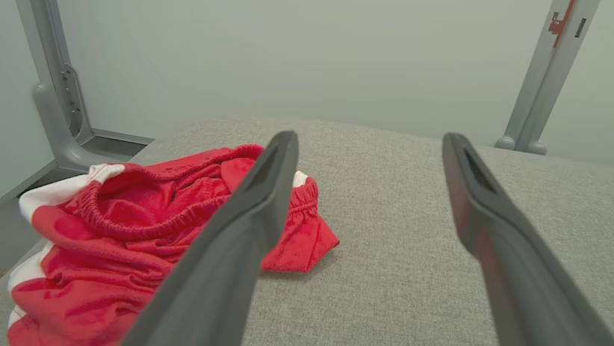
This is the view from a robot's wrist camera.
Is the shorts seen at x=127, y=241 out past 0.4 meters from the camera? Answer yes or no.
No.
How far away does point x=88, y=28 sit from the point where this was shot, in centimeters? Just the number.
78.6
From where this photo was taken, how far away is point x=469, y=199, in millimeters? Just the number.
77
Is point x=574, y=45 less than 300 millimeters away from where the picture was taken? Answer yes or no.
No.
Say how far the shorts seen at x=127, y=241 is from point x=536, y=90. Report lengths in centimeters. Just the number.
70.4
